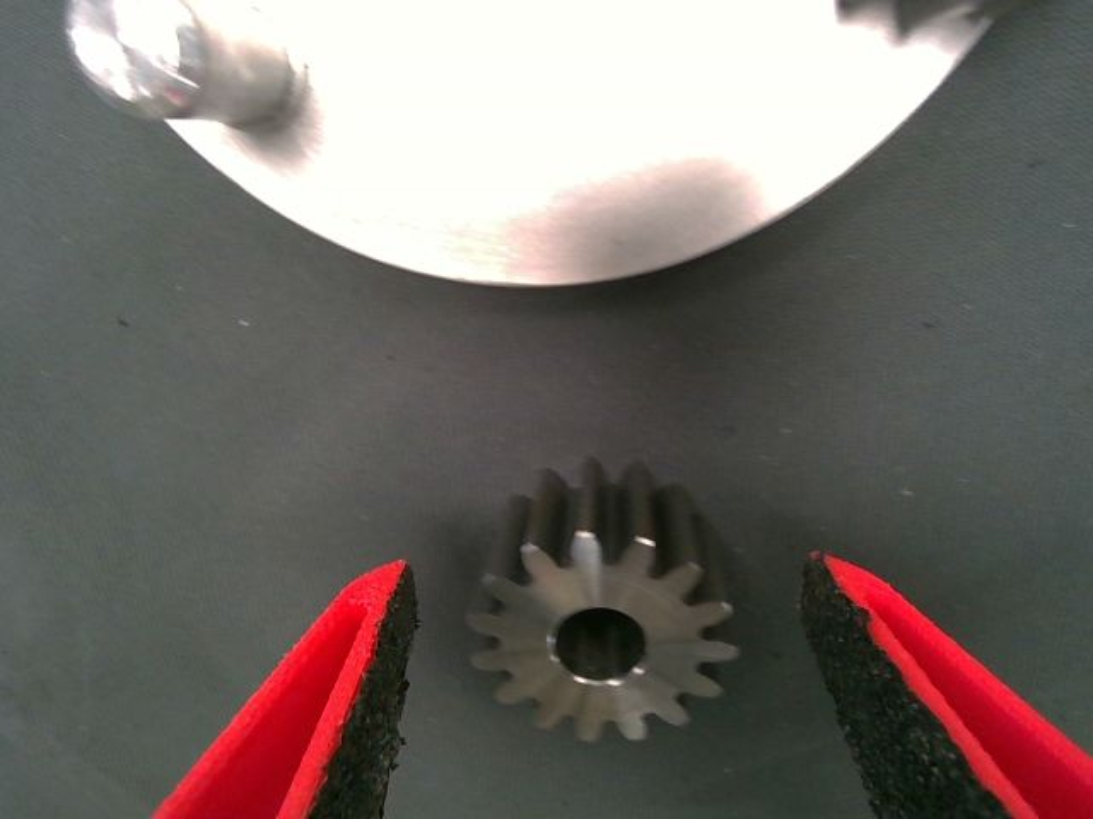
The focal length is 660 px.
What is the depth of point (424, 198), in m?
0.096
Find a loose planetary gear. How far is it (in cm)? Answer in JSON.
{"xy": [600, 628], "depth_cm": 10.9}
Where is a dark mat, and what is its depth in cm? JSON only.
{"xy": [205, 459], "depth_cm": 12.4}
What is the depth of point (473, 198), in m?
0.095
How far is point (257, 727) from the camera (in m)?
0.067
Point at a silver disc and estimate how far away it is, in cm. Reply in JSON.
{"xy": [566, 139], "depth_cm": 9.0}
